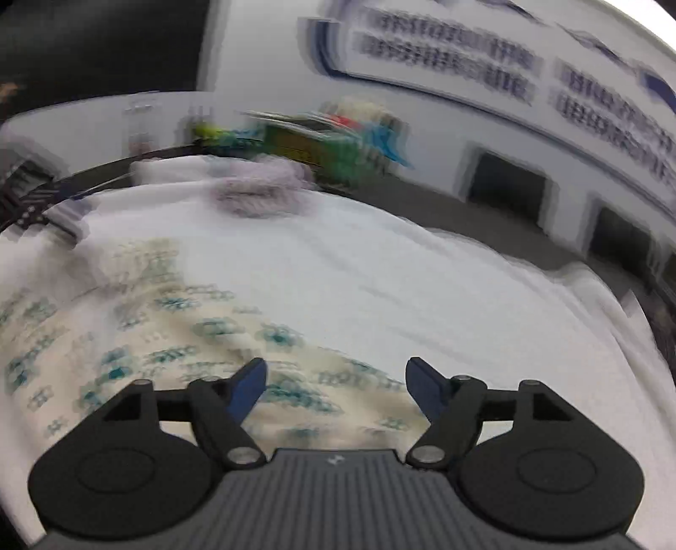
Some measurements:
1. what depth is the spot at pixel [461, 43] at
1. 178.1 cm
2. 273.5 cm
1. 178.1 cm
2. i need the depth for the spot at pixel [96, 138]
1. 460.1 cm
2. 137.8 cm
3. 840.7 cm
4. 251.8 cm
2. 137.8 cm
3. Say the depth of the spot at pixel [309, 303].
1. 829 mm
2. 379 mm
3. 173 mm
2. 379 mm
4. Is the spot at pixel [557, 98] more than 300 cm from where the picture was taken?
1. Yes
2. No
2. No
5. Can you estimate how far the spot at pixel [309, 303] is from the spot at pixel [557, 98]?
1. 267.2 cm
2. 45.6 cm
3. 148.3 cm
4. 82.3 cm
1. 267.2 cm
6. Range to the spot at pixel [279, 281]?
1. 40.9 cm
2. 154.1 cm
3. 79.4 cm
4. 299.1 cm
1. 40.9 cm
